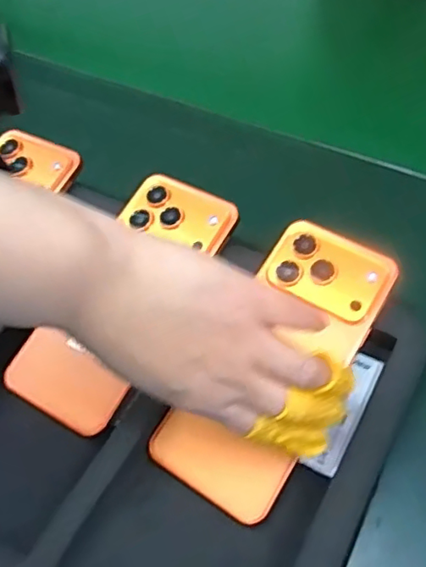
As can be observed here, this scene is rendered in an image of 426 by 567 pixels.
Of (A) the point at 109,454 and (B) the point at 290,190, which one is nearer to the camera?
(A) the point at 109,454

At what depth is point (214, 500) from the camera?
11.70 inches

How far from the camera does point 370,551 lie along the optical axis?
0.942ft

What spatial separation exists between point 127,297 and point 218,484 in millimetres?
130

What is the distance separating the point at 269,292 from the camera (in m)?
0.243

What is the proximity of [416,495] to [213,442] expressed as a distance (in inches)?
4.42

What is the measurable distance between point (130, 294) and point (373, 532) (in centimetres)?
18.5

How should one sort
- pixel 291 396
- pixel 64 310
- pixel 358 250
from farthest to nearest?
1. pixel 358 250
2. pixel 291 396
3. pixel 64 310

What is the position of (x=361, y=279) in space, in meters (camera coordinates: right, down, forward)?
(0.088, -0.002, 0.317)

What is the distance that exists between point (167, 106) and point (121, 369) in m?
0.328

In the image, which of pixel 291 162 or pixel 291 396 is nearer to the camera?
pixel 291 396

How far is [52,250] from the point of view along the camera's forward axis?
208 mm

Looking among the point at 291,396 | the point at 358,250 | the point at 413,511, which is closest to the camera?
the point at 291,396

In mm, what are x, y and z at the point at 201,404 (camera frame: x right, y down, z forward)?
(-4, 53, 250)

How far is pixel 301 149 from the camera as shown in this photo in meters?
0.446

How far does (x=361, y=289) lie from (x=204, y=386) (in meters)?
0.121

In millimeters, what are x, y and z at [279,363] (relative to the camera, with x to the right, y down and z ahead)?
(30, 35, 244)

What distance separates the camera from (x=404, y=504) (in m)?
0.292

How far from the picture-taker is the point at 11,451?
1.090 feet

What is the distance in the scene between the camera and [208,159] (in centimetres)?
47.9

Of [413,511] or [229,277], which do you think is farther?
[413,511]

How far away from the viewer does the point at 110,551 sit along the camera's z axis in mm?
299
